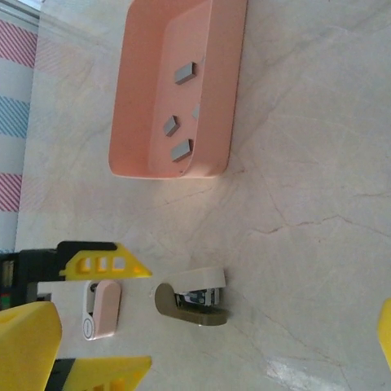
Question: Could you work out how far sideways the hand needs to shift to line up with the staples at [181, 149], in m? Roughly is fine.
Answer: Probably 0.03m to the left.

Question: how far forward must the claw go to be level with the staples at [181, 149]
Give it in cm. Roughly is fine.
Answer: Roughly 21cm ahead of the tips.

